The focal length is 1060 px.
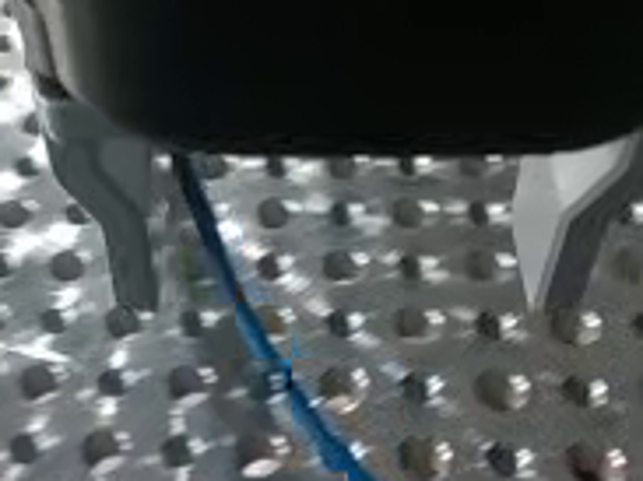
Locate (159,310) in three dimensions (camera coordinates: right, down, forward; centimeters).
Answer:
(-3.2, 1.4, 20.8)

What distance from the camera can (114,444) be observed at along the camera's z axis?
0.190m

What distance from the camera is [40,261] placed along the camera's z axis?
21.8 centimetres

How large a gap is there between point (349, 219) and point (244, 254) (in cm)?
2.3

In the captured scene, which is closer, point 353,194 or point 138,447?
point 138,447

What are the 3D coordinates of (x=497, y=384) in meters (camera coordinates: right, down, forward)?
(0.032, 0.026, 0.194)

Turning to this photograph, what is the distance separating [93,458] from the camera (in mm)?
188

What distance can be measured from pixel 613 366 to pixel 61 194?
119 millimetres

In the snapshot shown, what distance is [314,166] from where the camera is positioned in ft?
0.756

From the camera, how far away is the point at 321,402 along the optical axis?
193mm

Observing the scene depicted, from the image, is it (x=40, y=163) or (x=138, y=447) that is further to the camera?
(x=40, y=163)

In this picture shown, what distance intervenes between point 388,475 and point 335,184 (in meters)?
0.068

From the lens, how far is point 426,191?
224 millimetres

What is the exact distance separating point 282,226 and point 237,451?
2.06 inches

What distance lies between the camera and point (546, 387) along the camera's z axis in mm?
193

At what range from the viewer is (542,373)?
0.195 m

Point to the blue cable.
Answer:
(303, 405)

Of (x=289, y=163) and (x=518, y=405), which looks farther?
(x=289, y=163)
